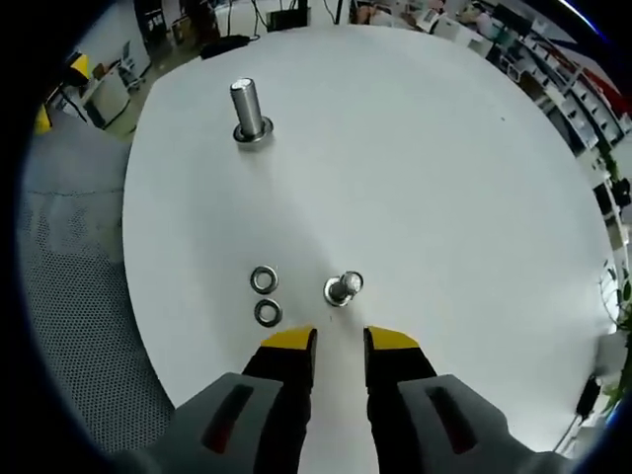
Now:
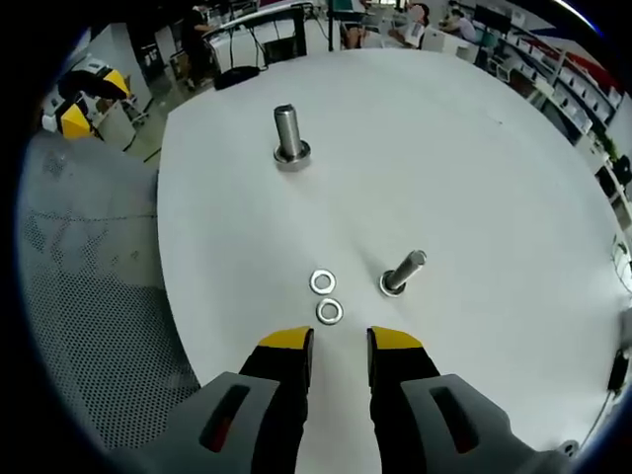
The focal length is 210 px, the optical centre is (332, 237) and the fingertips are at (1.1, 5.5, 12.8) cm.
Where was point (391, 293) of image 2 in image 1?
[335, 302]
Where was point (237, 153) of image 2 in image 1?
[203, 129]
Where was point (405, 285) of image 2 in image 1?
[348, 297]
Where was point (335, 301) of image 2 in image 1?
[275, 303]
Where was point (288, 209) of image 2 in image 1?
[240, 195]
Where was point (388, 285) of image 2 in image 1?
[332, 294]
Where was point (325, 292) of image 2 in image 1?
[265, 292]
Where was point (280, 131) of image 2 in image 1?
[238, 108]
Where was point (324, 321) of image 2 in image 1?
[262, 322]
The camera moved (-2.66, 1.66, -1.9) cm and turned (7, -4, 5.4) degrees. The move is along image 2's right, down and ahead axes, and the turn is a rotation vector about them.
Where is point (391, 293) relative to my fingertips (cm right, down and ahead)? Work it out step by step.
Match in image 1: (335, 302)
Lens distortion: small
Without the rotation = (335, 302) rotated by (-7, 4, -5.4) degrees = (358, 330)
Shift in y = 330 - 293 = 37 px
Pixels from centre = 330 - 237 = 93 px
Depth = (focal length × move down - pixels from centre × move ahead) / shift = (210 × 1.66 - 93 × (-1.9)) / 37 = (348.6 - (-176.7)) / 37 = 525.3 / 37 = 14.2 cm
Right of the camera ≈ 4.2 cm
Down from the camera ≈ 4.1 cm
Offset = (right, down, depth) - fingertips = (4.2, 4.1, 14.2) - (1.1, 5.5, 12.8) = (3.1, -1.4, 1.4) cm
Would the fingertips close on that exact spot? maybe
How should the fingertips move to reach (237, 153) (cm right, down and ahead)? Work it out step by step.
Match in image 1: (203, 129)
Lens distortion: too large to triangulate
Estimated depth ≈ 22.5 cm
Right of the camera ≈ -11.7 cm
Down from the camera ≈ -10.3 cm
Offset = (right, down, depth) - fingertips = (-11.7, -10.3, 22.5) - (1.1, 5.5, 12.8) = (-12.8, -15.8, 9.7) cm
Would the fingertips close on that exact spot? no
